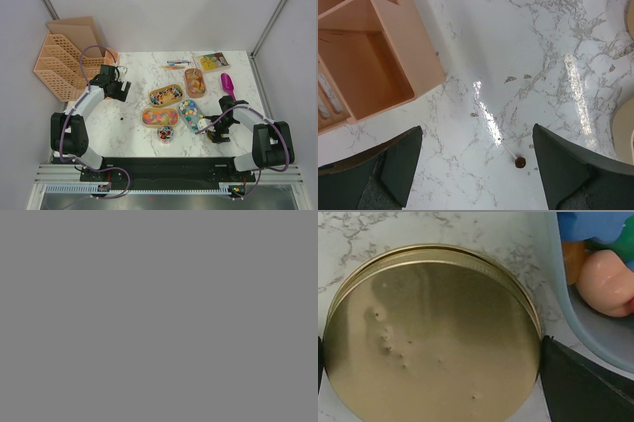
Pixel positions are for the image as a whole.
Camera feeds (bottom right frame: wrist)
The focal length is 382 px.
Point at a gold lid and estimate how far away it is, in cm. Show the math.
Pixel: (431, 358)
Edges: (323, 343), (540, 343)
Size in the image = 540 - 323 = 217 px
Physical size ≈ 7.9 cm
Depth = focal length × physical size / size in the image = 382 × 7.9 / 217 = 13.9 cm
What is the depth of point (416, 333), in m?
0.13
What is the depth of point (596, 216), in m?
0.10
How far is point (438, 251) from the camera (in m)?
0.13
